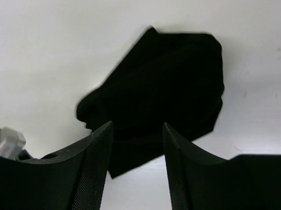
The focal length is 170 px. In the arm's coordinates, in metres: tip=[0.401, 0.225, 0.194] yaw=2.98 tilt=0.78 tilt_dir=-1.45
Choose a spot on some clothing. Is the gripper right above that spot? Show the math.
Clothing: pixel (162, 87)
Where the gripper would land: (165, 104)
Gap right in the image ≈ -0.003 m
Gap up in the image ≈ 0.029 m
Image right, in the arm's axes = (cos(yaw), sin(yaw)) = (cos(2.98), sin(2.98)) = (-0.987, 0.161)
Image up, in the arm's axes = (-sin(yaw), cos(yaw)) = (-0.161, -0.987)
Move = gap right · image right + gap up · image up = -0.003 · (-0.987, 0.161) + 0.029 · (-0.161, -0.987) = (-0.002, -0.029) m
New position = tip + move = (0.401, 0.225) + (-0.002, -0.029) = (0.399, 0.196) m
Distance to move = √((-0.002)² + (-0.029)²) = 0.029 m
Lined up (within 0.02 m)? 0.029 ≥ 0.02, so no
